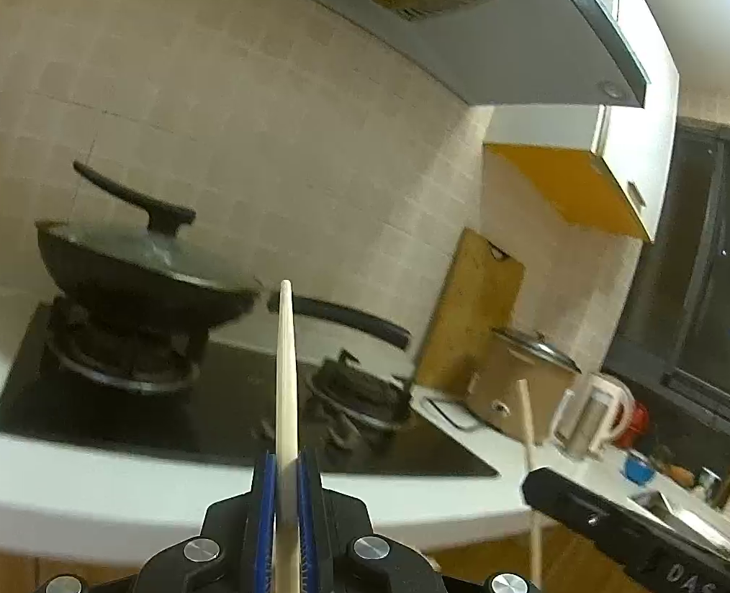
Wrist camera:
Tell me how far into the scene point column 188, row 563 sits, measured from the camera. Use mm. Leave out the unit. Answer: 66
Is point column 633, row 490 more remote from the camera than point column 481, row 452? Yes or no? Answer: Yes.
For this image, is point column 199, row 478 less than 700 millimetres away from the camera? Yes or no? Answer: Yes.
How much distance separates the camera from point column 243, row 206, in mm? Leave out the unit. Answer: 874
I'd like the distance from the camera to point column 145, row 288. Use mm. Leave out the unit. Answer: 426
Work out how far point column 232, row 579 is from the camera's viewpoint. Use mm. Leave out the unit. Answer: 68
